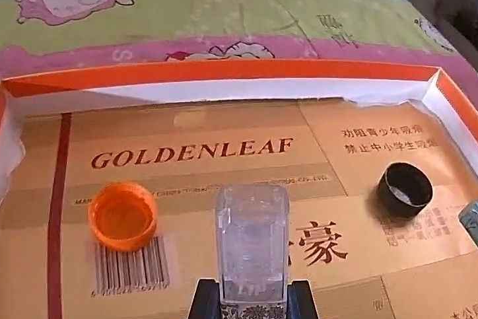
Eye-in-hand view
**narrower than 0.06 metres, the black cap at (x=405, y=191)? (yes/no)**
Yes

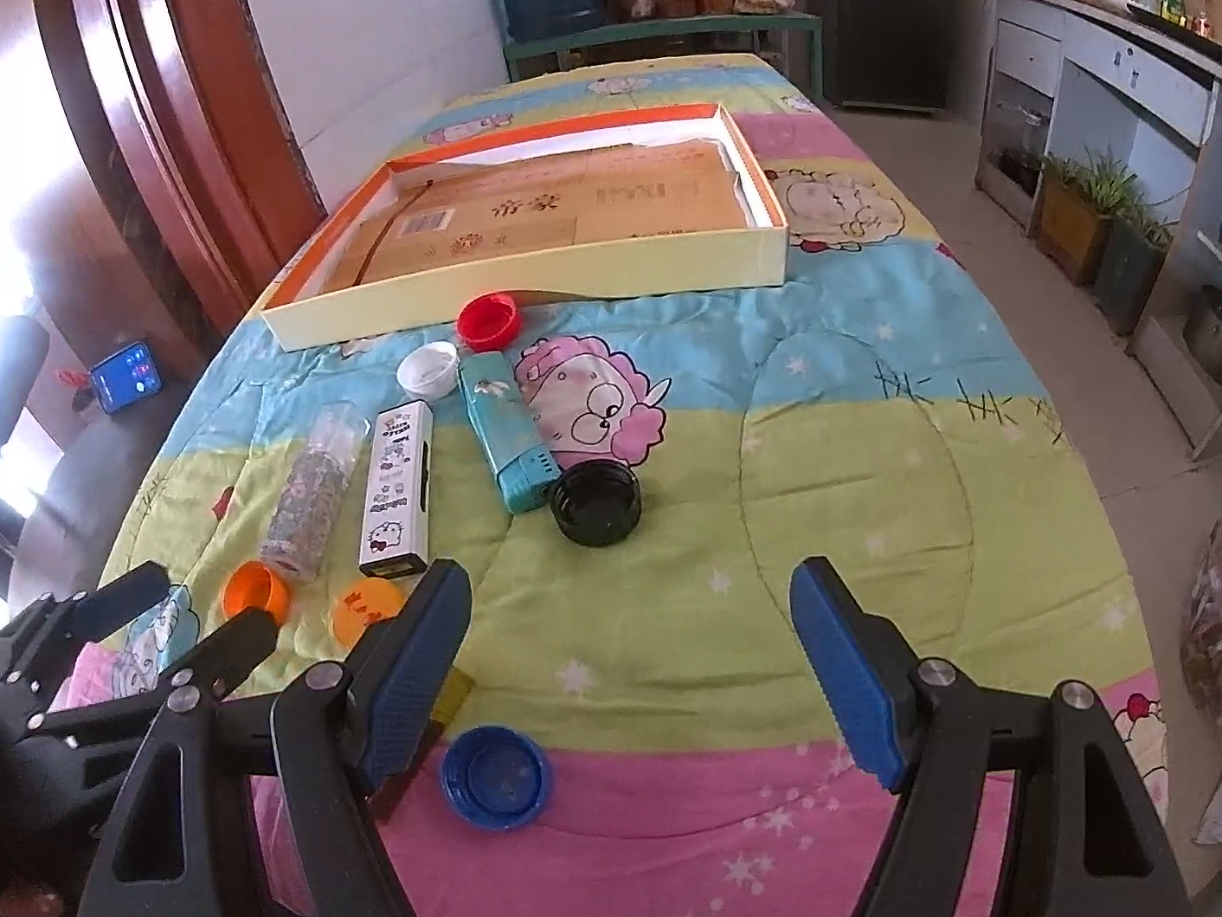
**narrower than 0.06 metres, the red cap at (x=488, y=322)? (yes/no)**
Yes

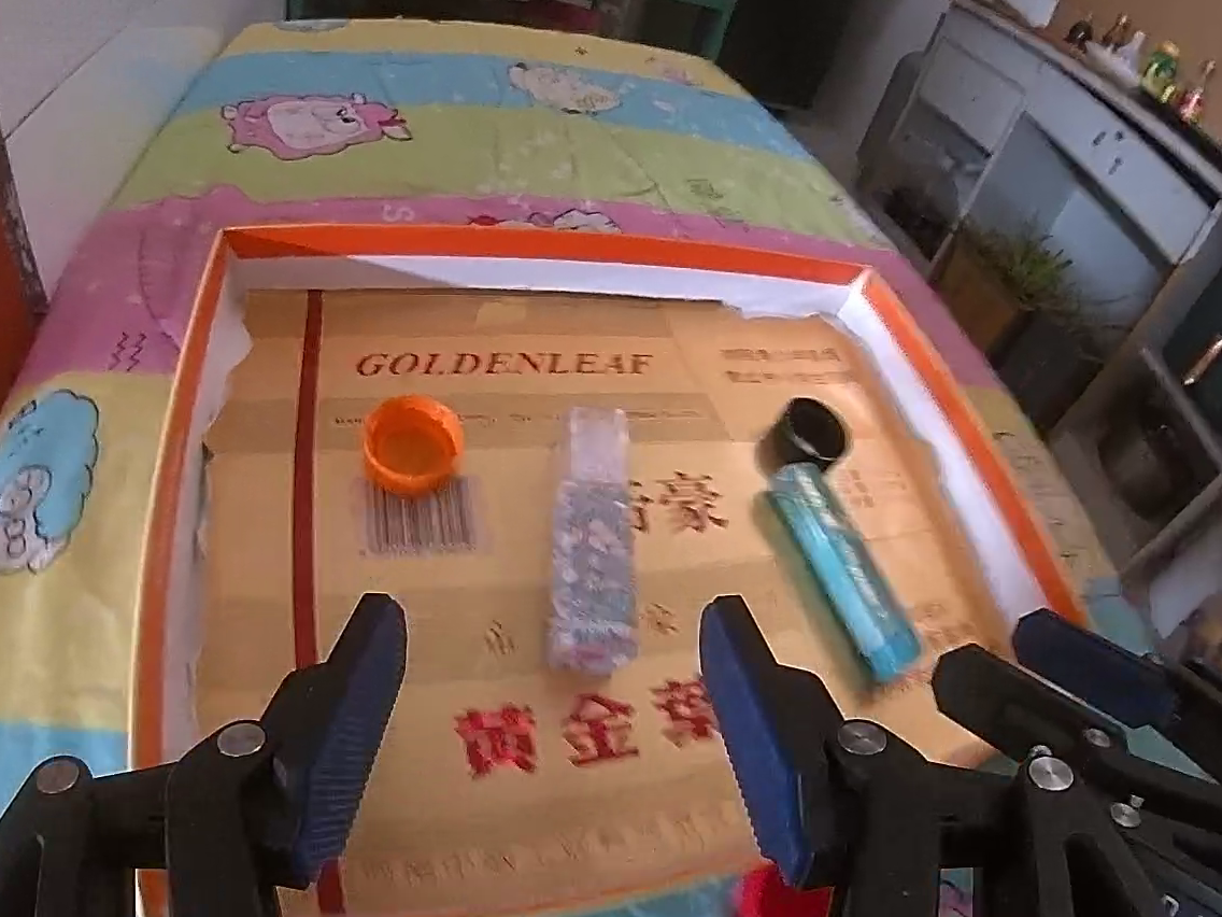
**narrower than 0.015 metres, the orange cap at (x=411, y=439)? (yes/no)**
No

